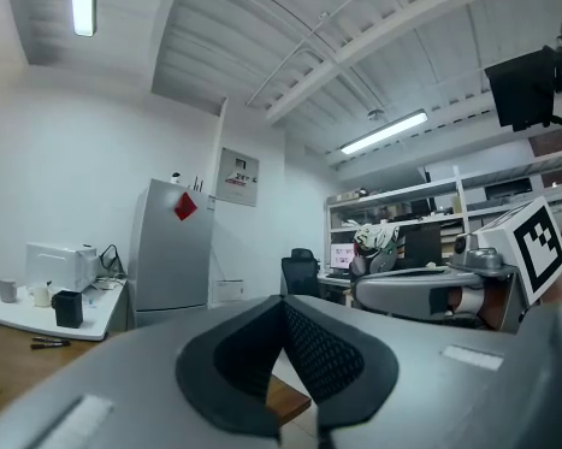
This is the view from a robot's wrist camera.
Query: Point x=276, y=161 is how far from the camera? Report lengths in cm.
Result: Approximately 225.5cm
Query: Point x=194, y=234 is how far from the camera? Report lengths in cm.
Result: Approximately 123.0cm
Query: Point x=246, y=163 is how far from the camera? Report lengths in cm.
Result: Approximately 196.7cm
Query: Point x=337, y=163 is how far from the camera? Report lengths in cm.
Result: Approximately 344.7cm
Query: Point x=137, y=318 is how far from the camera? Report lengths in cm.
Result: Approximately 90.0cm
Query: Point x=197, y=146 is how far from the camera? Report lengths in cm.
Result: Approximately 184.3cm
